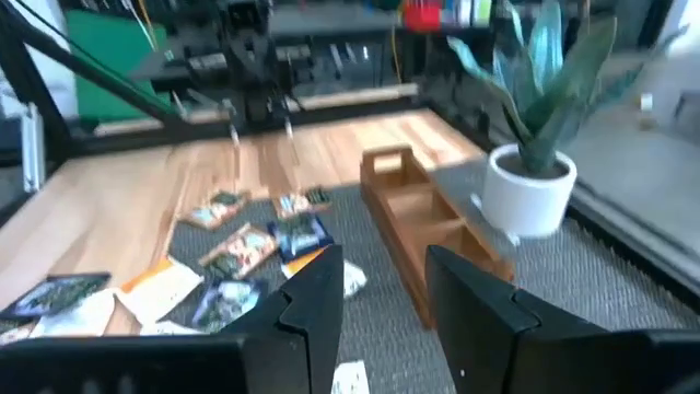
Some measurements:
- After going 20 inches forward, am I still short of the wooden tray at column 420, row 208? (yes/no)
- No
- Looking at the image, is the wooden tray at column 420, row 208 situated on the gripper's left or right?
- Right
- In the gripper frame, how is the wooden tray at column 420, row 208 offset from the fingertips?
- 2.7 inches to the right; 4.5 inches down; 12.4 inches forward
